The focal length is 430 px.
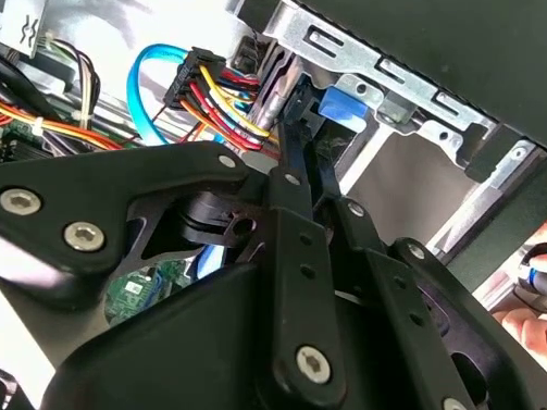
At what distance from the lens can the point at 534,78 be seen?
12.9 cm

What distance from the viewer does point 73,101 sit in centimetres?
30.0

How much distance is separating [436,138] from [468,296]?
6.5 centimetres

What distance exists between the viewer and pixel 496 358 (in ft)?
0.311

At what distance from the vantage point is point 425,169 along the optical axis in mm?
222

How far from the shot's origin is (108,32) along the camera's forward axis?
0.282 meters

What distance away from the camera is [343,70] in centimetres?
13.1

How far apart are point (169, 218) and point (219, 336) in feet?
0.152

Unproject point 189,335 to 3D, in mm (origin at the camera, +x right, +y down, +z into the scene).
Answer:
(-13, 20, 67)

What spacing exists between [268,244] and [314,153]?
0.230 ft

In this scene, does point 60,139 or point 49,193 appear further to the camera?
point 60,139

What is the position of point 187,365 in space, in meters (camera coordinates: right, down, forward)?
(-0.012, 0.023, 0.063)

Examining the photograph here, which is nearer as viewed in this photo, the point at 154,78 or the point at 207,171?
the point at 207,171

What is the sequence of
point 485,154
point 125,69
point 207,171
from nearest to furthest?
point 207,171
point 485,154
point 125,69

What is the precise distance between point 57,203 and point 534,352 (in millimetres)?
431

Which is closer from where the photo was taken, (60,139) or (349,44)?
(349,44)

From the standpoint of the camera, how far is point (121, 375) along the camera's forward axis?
57mm

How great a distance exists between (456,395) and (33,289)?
0.069 meters

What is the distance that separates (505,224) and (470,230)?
12mm

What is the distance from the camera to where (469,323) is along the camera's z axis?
0.333 feet

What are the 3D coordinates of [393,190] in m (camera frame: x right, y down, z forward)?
(0.069, -0.008, 0.250)

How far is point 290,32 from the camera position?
0.124m

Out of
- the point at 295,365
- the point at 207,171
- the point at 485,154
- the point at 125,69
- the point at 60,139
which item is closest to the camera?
the point at 295,365
